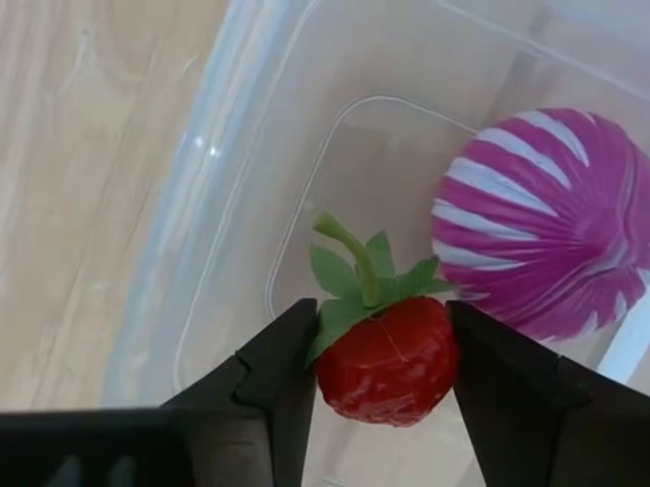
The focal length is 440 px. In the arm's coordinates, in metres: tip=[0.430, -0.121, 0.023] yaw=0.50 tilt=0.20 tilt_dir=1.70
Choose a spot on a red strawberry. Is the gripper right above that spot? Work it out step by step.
Red strawberry: pixel (387, 361)
Spot straight below the gripper: (388, 324)
Gap right in the image: about -0.004 m
Gap up in the image: about 0.000 m
Image right, in the arm's axes = (cos(yaw), sin(yaw)) = (cos(0.50), sin(0.50)) = (0.878, 0.479)
Image up, in the arm's axes = (-sin(yaw), cos(yaw)) = (-0.479, 0.878)
Move = gap right * image right + gap up * image up = -0.004 * (0.878, 0.479) + 0.000 * (-0.479, 0.878) = (-0.004, -0.002) m
Target = tip + move = (0.430, -0.121) + (-0.004, -0.002) = (0.426, -0.123) m
Distance to move = sqrt((-0.004)^2 + (-0.002)^2) = 0.004 m
Lined up (within 0.02 m)? 0.004 < 0.02, so yes
